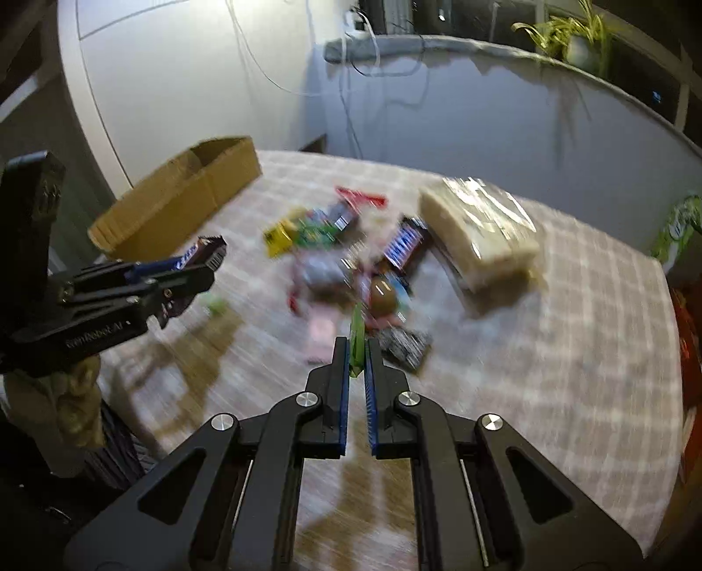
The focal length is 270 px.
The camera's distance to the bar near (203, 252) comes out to 167 millimeters.
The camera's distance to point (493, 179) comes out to 648 millimeters.
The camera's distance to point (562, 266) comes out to 207 millimeters.
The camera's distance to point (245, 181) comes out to 353 millimeters.
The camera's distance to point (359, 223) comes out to 254 millimeters.
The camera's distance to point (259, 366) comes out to 180 millimeters.
